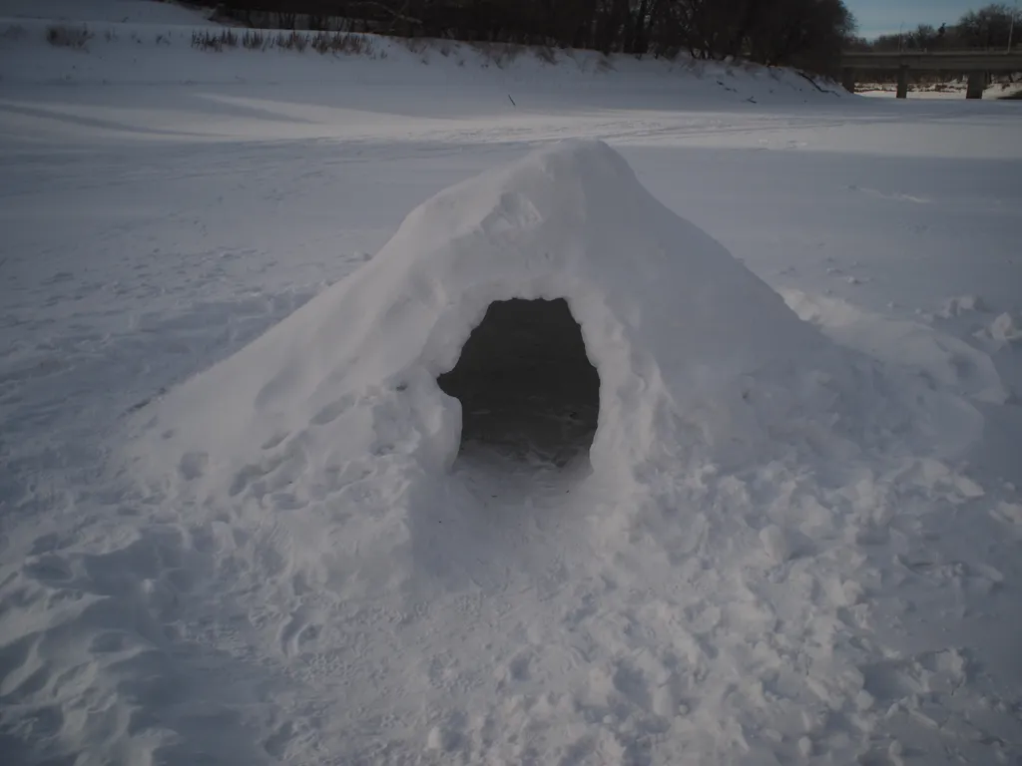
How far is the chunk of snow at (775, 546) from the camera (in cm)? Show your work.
Endpoints: (768, 524), (784, 561)
True span ≈ 16.3 cm
Span in pixels = √((784 − 768)² + (561 − 524)²) = 40 px
Focal length ≈ 760 px
Depth = focal length × true span / span in pixels = 760 × 16.3 / 40 = 309.7 cm
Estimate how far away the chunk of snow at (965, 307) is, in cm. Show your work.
Endpoints: (940, 312), (986, 305)
True span ≈ 34.2 cm
Span in pixels = √((986 − 940)² + (312 − 305)²) = 47 px
Depth = focal length × true span / span in pixels = 760 × 34.2 / 47 = 553.0 cm
